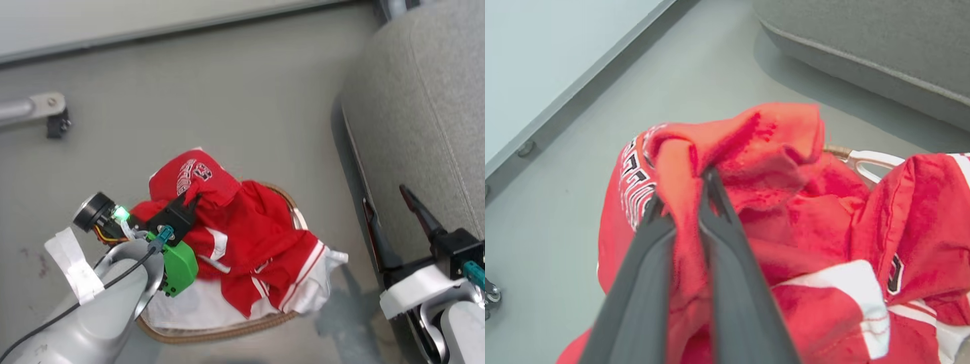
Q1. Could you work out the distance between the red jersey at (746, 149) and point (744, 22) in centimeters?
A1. About 61.8 cm

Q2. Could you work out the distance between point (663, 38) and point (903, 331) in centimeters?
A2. About 62.5 cm

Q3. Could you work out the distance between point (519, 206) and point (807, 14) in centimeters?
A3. About 53.6 cm

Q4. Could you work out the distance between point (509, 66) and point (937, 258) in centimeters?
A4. About 54.4 cm

